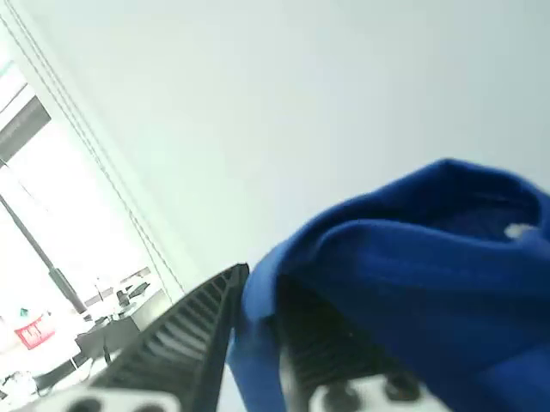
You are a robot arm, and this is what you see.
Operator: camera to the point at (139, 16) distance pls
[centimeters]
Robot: 51.2 centimeters
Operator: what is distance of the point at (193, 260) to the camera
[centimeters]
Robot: 57.9 centimeters
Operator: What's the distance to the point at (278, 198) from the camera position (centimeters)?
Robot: 51.2 centimeters
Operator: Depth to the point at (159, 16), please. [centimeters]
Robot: 50.4 centimeters
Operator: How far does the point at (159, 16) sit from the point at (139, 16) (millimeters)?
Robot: 29 millimeters
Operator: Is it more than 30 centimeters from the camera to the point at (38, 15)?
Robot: yep
